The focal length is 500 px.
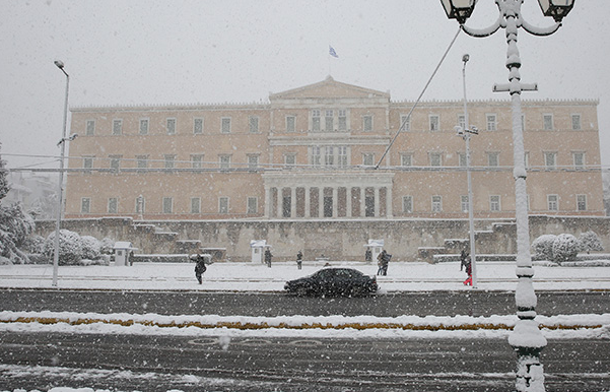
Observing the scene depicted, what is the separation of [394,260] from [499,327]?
1221 inches

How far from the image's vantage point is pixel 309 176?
166ft

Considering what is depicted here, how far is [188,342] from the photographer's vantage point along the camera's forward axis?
11.3 m

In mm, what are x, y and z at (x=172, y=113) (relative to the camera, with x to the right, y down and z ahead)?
(-14658, -9204, 56901)

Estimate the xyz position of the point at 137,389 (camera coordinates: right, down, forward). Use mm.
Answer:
(-2419, 2807, 7601)

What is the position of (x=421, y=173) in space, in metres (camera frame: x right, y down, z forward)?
(12.49, -2.44, 53.03)

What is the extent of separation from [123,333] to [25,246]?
40050 millimetres

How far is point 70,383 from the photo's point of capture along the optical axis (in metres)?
7.98

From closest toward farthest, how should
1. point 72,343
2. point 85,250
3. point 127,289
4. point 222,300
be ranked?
point 72,343 < point 222,300 < point 127,289 < point 85,250

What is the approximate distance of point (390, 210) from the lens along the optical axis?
159ft

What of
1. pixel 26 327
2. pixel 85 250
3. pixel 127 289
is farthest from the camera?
pixel 85 250

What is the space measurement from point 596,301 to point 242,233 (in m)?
32.1

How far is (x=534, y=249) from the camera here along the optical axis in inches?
1493

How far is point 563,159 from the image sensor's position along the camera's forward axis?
2015 inches

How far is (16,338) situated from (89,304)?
6.55 meters

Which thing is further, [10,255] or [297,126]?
[297,126]

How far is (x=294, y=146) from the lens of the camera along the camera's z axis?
5369cm

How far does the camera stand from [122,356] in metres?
9.91

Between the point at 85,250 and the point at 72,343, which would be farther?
the point at 85,250

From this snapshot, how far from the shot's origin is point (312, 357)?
963 centimetres

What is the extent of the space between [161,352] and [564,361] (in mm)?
7626

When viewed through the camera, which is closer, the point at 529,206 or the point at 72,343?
the point at 72,343

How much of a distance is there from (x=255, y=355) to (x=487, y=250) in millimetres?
34430
